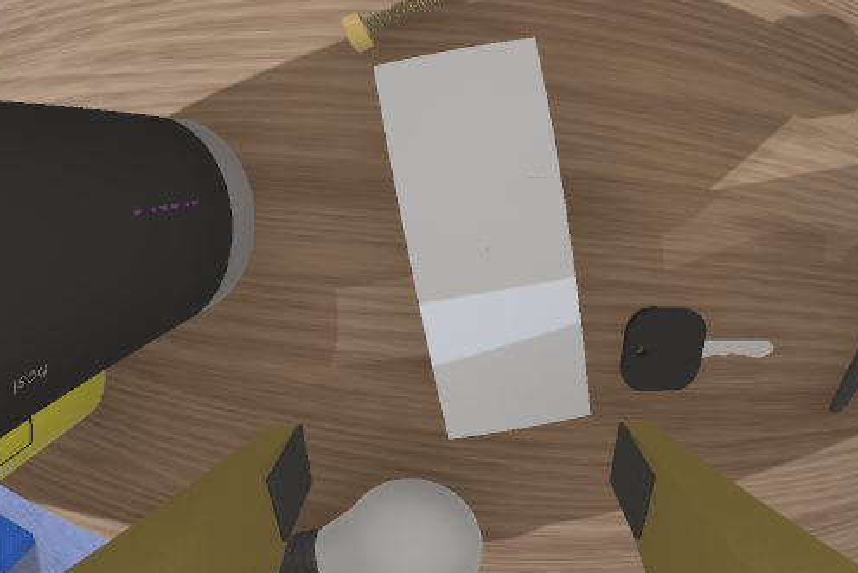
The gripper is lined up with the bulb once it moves 2.0 centimeters left and 3.8 centimeters down.
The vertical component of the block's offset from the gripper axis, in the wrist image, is 4.7 centimeters up.
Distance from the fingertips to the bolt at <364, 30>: 11.0 centimeters.
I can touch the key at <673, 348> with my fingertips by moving 6.7 centimeters right, 0.8 centimeters up and 4.2 centimeters forward.
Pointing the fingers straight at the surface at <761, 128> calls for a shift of 9.6 centimeters right and 7.8 centimeters up.
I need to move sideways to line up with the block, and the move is 0.6 centimeters right.
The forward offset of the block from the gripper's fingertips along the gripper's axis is 1.6 centimeters.
